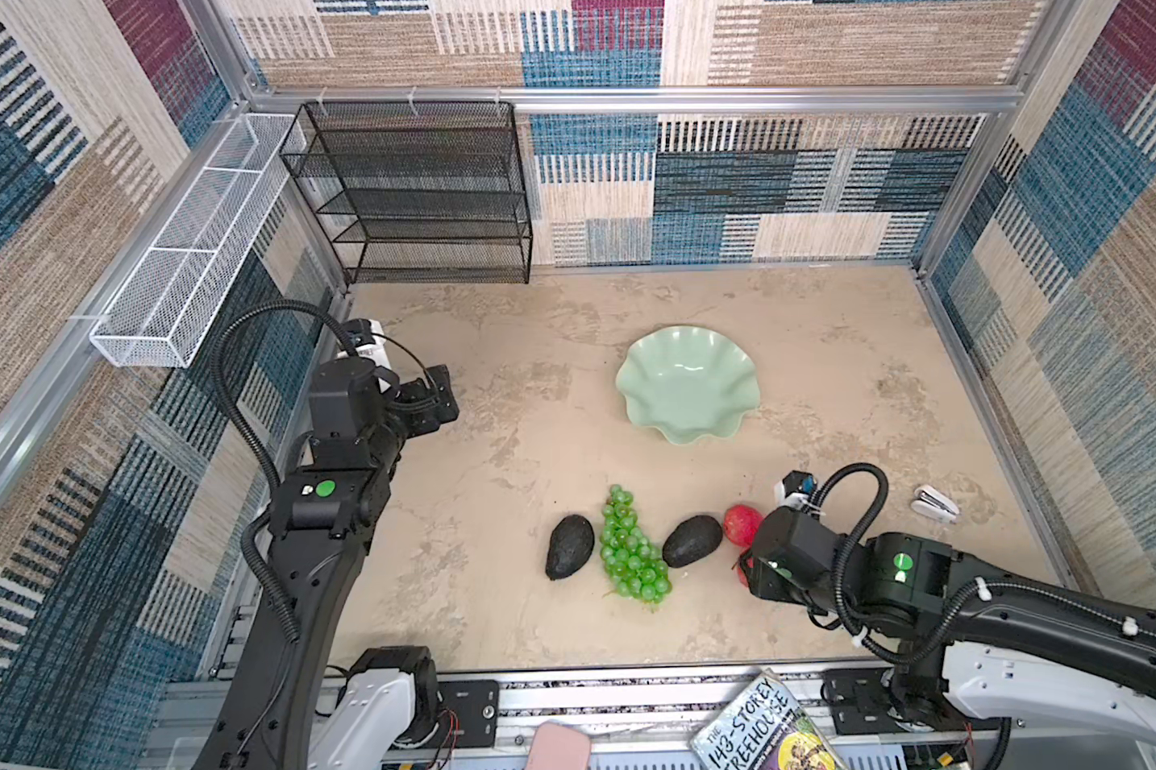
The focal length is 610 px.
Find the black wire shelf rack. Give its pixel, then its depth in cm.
(405, 192), 112.5 cm
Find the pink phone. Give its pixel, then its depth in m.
(559, 758), 0.701 m
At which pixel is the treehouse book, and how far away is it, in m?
(763, 741), 0.709 m
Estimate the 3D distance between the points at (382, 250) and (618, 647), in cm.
84.9
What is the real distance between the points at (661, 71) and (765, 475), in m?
0.651
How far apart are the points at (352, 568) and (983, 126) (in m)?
1.133
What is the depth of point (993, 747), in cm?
72.2
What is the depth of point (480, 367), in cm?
109.6
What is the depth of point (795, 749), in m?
0.701
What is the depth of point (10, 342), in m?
0.580
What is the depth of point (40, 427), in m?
0.583
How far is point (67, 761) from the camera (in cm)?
63.3
